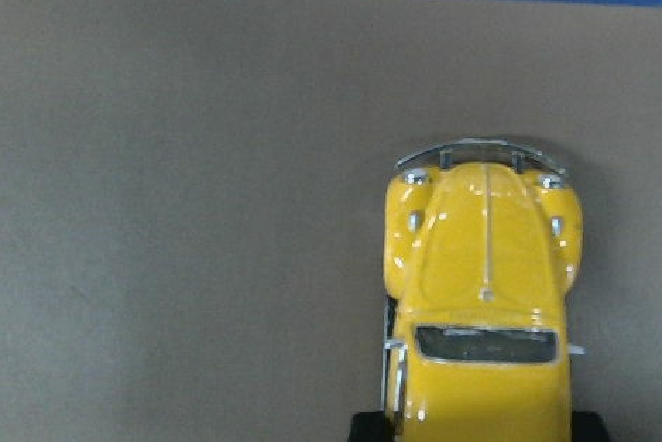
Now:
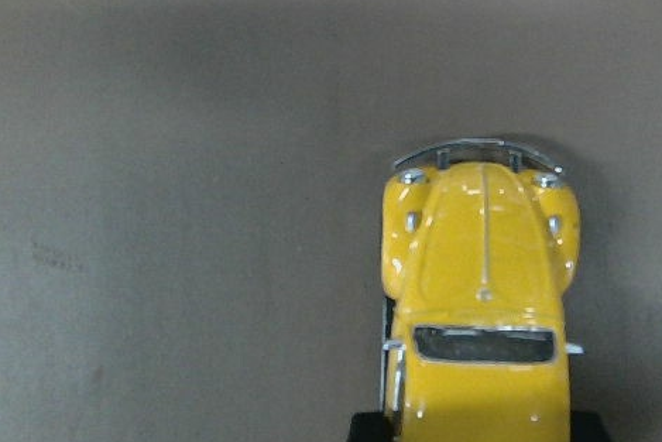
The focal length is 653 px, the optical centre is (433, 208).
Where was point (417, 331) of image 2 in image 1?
moved
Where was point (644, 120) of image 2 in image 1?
[657, 431]
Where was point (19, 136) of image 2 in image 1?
[21, 413]
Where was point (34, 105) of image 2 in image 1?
[39, 382]
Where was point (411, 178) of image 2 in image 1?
moved
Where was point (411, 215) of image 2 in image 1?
moved
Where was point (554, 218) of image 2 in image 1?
moved
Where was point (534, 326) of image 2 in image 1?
moved
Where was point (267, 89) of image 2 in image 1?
[280, 380]
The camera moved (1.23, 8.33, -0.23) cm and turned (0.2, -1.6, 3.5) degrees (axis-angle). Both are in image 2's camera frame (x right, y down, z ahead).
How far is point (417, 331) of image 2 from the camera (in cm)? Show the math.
In image 1: it moved, so can't triangulate
Depth ~ 13.9 cm
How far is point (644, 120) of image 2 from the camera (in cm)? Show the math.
In image 1: (657, 431)
Lens distortion: small
Corrected for the turn = (657, 431) rotated by (-0.2, 1.6, -3.5) degrees = (691, 421)
Parallax in y = 421 - 120 = 301 px
Pixels from centre = 421 - 208 = 213 px
Depth = (focal length * move down - pixels from centre * move ahead) / parallax = (653 * 8.33 - 213 * (-0.23)) / 301 = (5439.49 - (-48.99)) / 301 = 5488.48 / 301 = 18.2 cm
